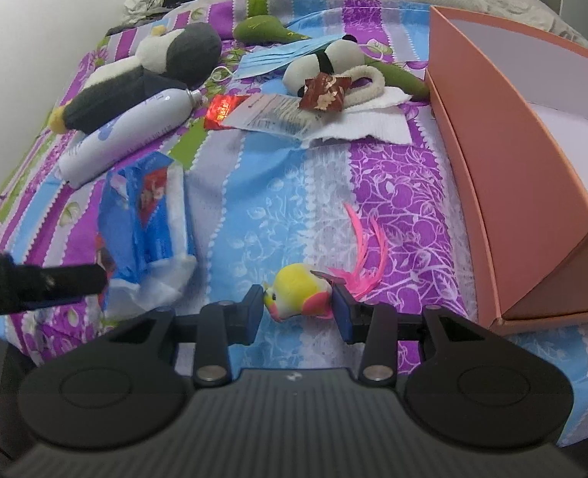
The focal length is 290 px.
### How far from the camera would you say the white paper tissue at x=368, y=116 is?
~25.8 cm

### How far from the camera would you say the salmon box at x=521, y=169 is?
~10.6 cm

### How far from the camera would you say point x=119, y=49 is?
~58.0 cm

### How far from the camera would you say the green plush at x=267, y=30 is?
~43.9 cm

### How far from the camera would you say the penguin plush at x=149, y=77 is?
~35.7 cm

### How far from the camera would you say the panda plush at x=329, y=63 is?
~29.2 cm

